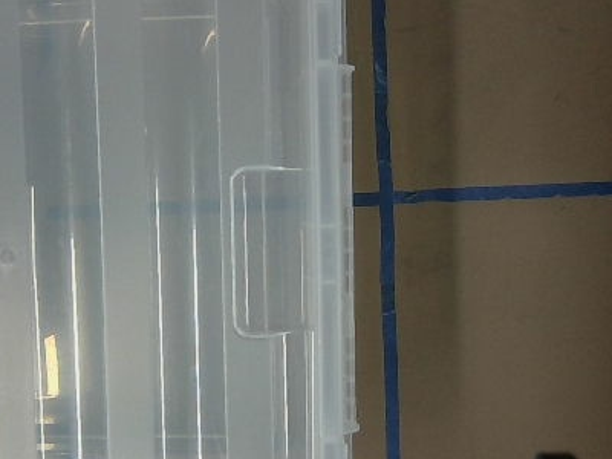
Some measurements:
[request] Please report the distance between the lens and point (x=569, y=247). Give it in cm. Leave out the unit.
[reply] 52.1
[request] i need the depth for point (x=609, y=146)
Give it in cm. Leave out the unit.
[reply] 51.5
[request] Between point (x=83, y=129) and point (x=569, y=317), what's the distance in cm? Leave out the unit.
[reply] 36.7
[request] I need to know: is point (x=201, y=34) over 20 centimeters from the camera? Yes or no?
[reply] Yes.
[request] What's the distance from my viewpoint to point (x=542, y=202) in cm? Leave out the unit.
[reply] 51.8
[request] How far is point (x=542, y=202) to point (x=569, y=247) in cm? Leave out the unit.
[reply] 3.8
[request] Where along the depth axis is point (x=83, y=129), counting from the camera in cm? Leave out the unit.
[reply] 45.7
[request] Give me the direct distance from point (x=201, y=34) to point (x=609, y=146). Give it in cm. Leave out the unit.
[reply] 29.8
